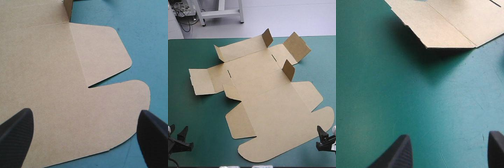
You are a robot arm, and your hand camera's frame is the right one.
1. I need to center on the box seen at (452, 21). Shift left or right?
For the box seen at (452, 21), it's right.
2. in gripper-cam coordinates, is the box seen at (452, 21) an up move or a down move?
Shift up, then it points at the box seen at (452, 21).
3. Quick check: fingertips to the box seen at (452, 21), along the approach axis, how far? Round it.
Roughly 32 cm.
